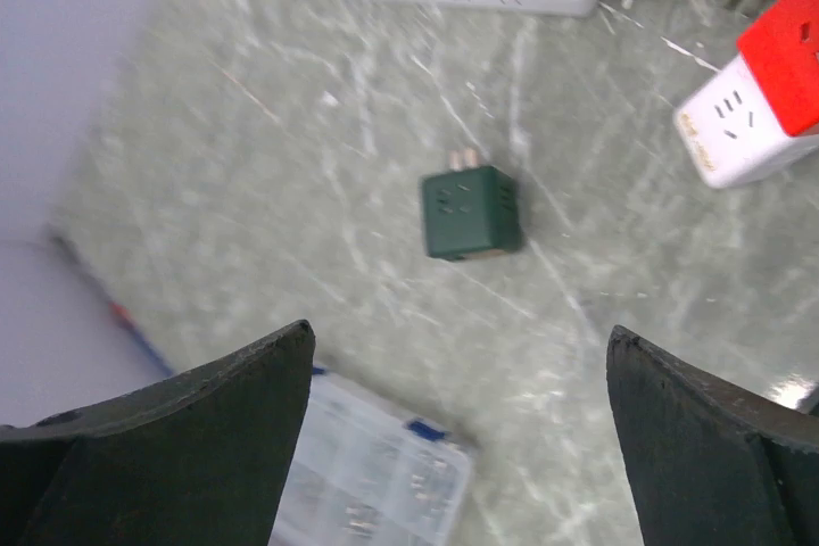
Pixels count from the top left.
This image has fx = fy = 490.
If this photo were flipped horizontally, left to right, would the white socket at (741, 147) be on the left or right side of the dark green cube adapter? Left
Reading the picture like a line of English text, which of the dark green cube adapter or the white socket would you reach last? The white socket
